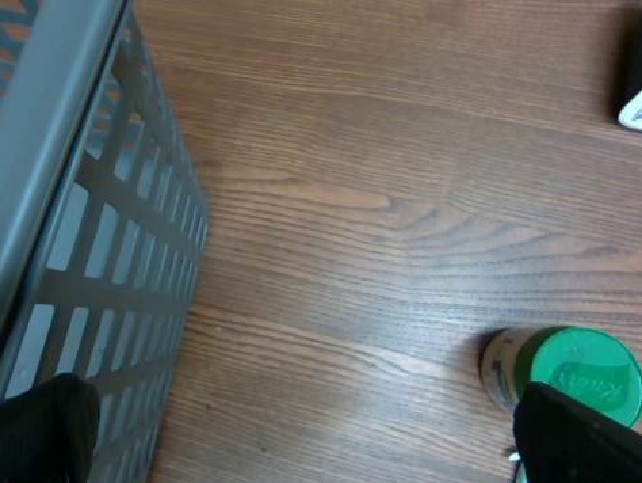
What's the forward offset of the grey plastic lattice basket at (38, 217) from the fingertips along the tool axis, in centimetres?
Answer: Close to 0.8 cm.
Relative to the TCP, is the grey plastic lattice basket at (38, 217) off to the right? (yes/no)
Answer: no
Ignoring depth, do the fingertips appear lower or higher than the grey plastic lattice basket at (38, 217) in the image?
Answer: In the image, the fingertips appear lower than the grey plastic lattice basket at (38, 217).
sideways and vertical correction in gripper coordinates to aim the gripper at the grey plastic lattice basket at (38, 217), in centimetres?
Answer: Move 5.0 cm to the left and 4.0 cm up.
